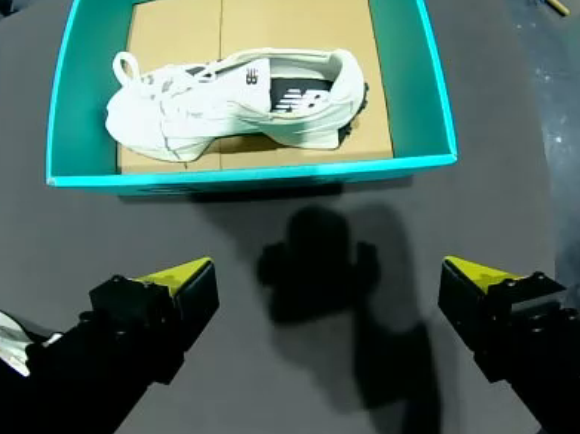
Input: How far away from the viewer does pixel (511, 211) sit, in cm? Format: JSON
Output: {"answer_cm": 37.4}
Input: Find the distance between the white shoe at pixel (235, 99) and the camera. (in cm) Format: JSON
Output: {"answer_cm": 25.5}
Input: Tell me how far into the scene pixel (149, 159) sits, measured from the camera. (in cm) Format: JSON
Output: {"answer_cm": 36.3}
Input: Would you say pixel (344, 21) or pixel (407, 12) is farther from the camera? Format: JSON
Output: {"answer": "pixel (344, 21)"}
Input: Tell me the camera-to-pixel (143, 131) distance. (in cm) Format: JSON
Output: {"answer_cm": 29.2}
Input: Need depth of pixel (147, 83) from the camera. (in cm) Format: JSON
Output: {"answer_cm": 28.9}
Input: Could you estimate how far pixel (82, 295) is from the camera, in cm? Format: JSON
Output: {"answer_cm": 37.0}
